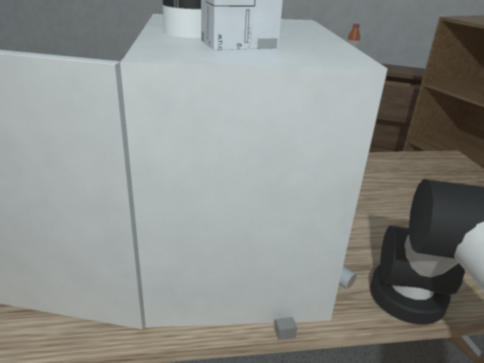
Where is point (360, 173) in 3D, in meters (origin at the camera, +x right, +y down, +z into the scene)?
(0.166, -0.011, 0.574)

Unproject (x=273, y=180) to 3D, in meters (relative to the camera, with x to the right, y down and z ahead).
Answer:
(0.044, -0.002, 0.567)

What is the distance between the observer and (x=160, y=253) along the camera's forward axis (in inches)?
24.14

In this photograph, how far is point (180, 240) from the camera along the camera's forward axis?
0.604m

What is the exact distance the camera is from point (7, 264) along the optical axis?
66.0 centimetres

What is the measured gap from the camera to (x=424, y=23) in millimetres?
2711

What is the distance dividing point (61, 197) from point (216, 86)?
27.2cm

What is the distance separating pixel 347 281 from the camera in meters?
0.774

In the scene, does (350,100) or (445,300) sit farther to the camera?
(445,300)

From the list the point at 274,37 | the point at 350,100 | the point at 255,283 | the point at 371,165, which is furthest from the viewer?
the point at 371,165

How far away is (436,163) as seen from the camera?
1294 mm

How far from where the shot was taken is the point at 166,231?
0.594m

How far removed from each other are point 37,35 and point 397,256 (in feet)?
12.795

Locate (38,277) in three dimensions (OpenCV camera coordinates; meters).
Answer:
(-0.331, 0.156, 0.663)

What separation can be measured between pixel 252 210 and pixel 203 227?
0.249ft

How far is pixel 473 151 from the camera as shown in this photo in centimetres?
149.8

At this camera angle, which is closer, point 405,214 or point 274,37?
point 274,37

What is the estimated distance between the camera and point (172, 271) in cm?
63.2

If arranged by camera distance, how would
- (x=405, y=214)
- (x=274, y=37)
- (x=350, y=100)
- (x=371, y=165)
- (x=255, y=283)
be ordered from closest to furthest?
(x=350, y=100)
(x=274, y=37)
(x=255, y=283)
(x=405, y=214)
(x=371, y=165)

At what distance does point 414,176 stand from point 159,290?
0.873 metres

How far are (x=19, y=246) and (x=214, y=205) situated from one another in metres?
0.320

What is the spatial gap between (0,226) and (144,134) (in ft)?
0.969
